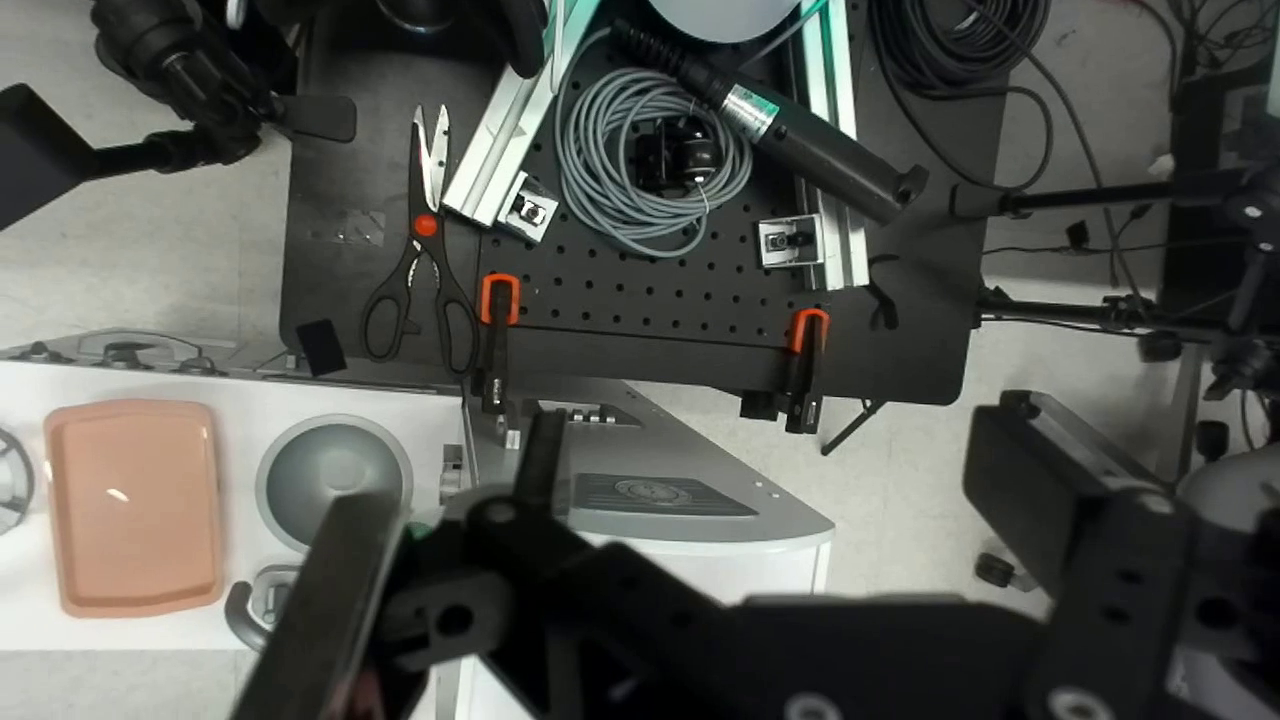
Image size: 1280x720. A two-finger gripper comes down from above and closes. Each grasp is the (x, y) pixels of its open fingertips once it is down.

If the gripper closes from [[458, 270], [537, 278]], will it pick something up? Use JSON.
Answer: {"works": false, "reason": "off_balance"}

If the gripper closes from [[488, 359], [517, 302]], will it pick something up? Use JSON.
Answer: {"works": false, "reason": "too_narrow"}

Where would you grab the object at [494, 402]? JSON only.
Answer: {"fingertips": [[468, 337], [520, 342]]}

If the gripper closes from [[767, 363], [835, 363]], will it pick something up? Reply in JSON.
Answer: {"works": true}

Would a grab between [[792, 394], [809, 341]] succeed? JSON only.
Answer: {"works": false, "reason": "too_narrow"}

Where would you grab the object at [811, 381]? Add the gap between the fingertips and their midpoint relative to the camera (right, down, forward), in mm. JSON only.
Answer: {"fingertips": [[775, 363], [825, 372]], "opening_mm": 47, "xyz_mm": [139, 7, 623]}

